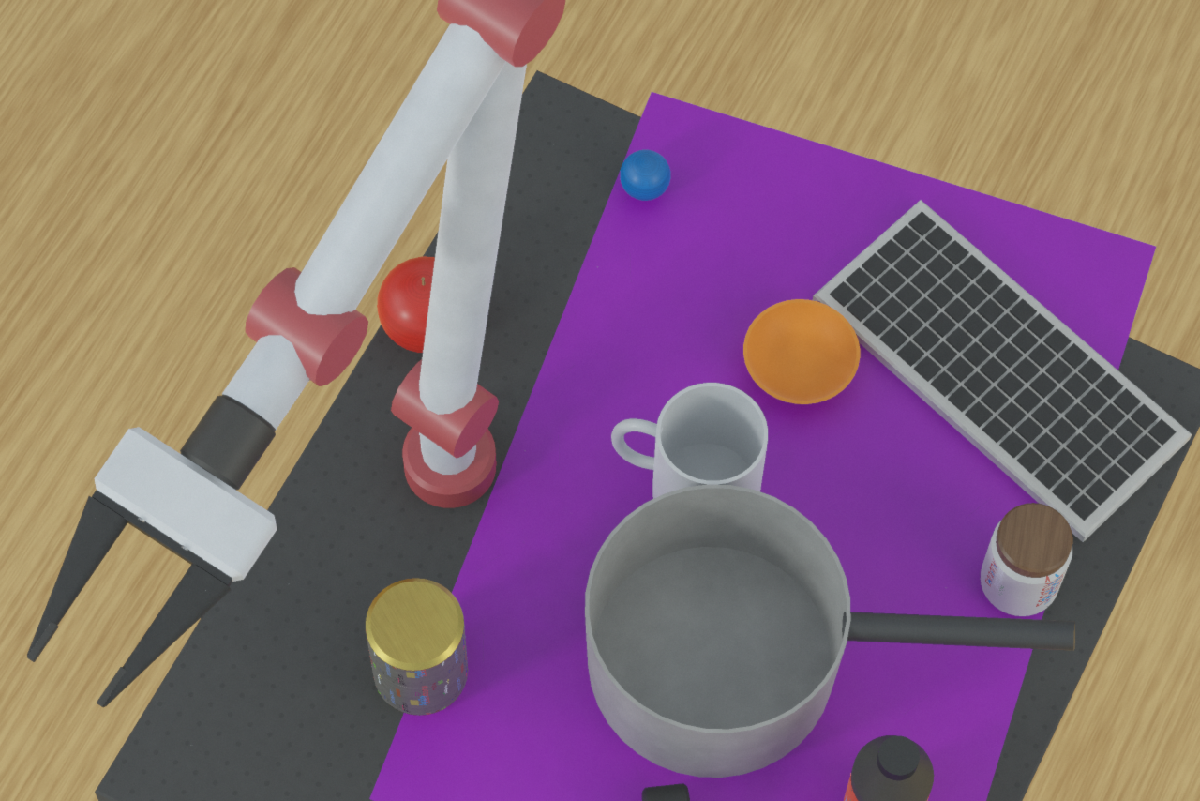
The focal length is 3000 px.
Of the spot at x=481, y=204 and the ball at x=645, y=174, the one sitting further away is the ball at x=645, y=174.
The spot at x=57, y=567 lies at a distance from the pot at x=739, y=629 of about 1.23 meters.
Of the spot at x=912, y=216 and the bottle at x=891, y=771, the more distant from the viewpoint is the spot at x=912, y=216.
